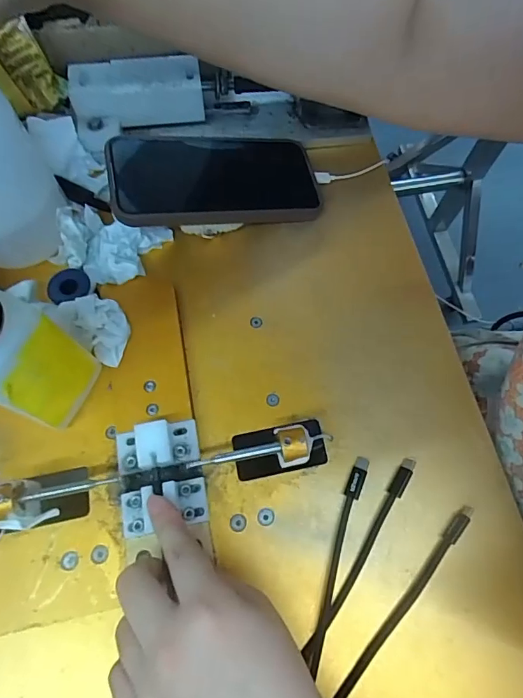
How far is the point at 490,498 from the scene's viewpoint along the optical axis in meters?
0.292

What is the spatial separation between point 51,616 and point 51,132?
13.01 inches

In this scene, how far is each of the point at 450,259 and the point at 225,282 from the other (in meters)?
0.965

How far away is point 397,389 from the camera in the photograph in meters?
0.317

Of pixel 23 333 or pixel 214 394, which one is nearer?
pixel 23 333

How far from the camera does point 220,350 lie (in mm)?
330

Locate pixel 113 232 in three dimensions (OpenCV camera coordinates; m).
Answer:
(-0.112, -0.089, 0.339)

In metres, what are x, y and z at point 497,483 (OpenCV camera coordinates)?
(0.154, 0.086, 0.295)

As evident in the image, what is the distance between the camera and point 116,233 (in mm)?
338

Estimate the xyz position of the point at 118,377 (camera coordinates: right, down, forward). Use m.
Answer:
(-0.100, 0.019, 0.319)

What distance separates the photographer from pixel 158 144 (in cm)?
34.3

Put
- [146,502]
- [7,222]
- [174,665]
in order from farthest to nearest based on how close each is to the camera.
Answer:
[7,222] → [146,502] → [174,665]

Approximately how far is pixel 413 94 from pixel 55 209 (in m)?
0.248

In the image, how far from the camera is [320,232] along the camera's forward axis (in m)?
0.354

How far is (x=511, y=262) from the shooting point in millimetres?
998

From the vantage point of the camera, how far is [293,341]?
0.333 m

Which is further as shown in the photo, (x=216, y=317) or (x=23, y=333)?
(x=216, y=317)

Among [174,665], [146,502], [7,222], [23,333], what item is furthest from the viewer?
[7,222]

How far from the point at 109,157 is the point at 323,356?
21.4 centimetres

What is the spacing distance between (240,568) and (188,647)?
81 millimetres

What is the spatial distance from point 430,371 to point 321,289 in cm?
10.0

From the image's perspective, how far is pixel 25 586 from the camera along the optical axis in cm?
28.0

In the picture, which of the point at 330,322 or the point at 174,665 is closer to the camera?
the point at 174,665
